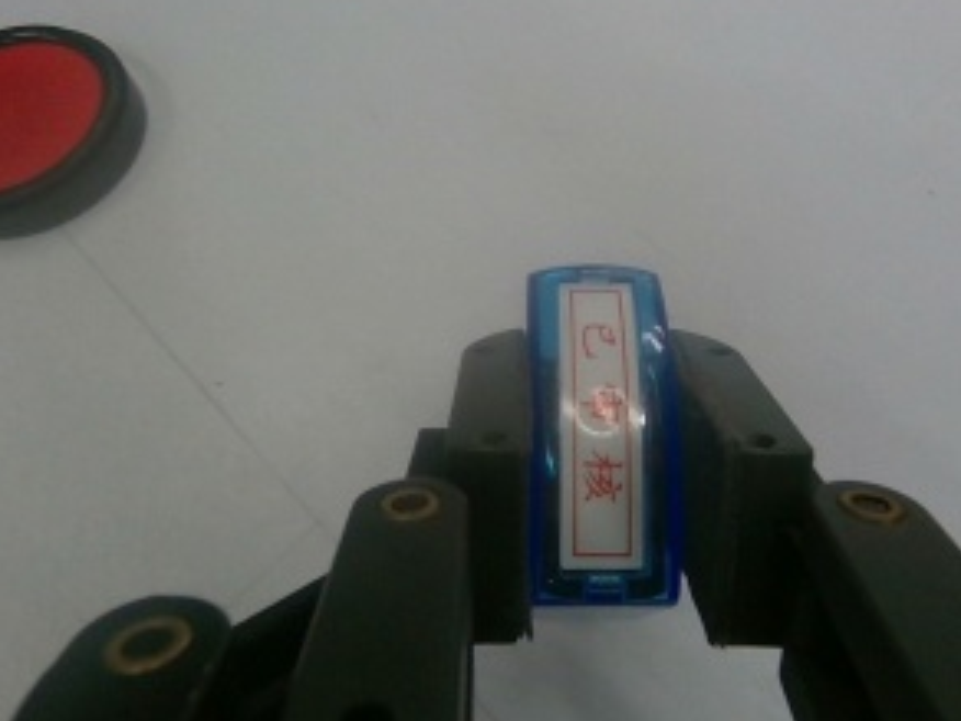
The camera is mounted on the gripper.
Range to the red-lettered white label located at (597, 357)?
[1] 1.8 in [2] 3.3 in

[2] 3.3 in

